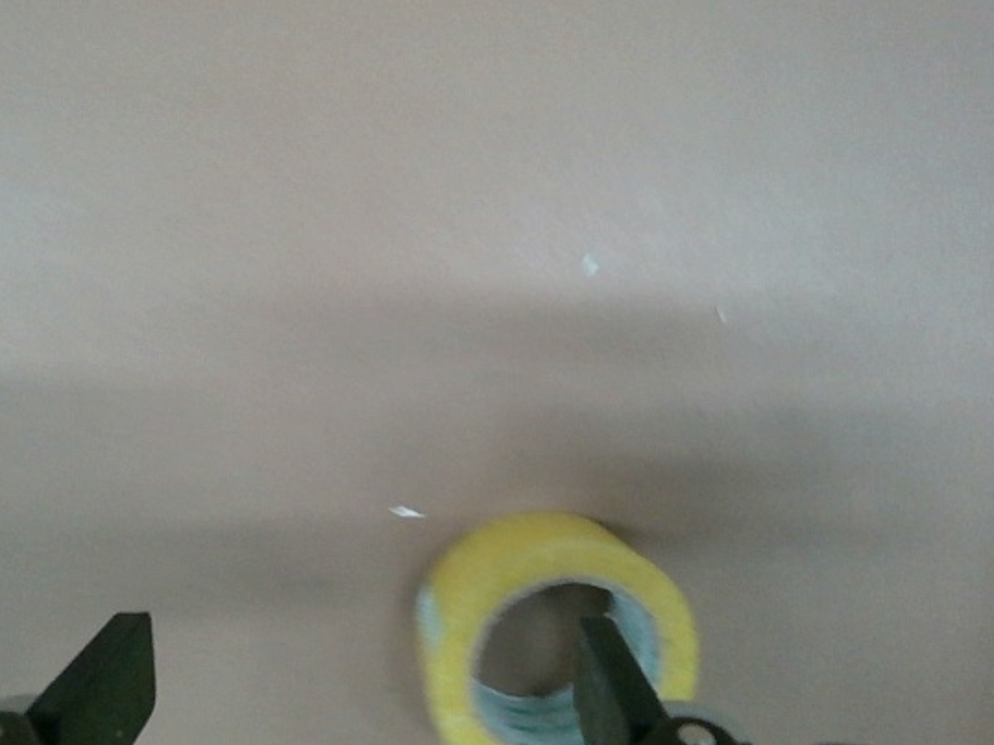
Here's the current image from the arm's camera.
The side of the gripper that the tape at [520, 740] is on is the right.
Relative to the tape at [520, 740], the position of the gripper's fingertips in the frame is higher.
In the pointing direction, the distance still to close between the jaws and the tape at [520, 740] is 12.3 cm.
